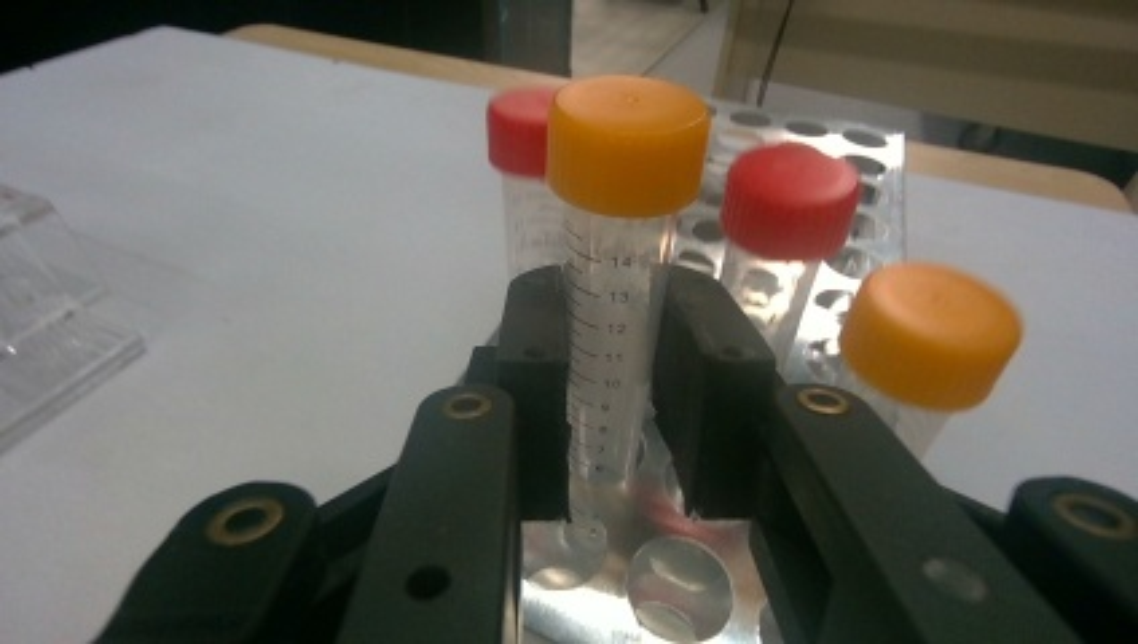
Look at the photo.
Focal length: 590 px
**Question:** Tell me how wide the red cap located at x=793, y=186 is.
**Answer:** roughly 2.0 cm

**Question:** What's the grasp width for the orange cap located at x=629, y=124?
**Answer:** roughly 1.7 cm

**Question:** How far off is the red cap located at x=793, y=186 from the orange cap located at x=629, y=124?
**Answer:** roughly 4.2 cm

